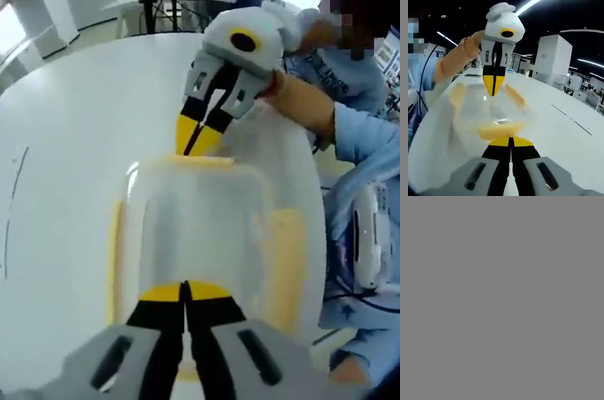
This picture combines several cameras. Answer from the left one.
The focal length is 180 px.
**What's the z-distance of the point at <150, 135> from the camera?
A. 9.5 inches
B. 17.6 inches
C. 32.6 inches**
A.

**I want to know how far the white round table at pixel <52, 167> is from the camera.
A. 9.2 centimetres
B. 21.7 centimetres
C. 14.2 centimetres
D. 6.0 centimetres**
B.

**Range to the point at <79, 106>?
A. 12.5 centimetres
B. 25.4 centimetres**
B.

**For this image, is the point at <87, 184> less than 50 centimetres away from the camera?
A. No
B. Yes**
B.

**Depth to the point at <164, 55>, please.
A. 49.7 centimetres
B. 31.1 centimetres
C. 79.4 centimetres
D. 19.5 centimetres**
B.

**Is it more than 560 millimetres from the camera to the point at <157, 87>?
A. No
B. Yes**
A.

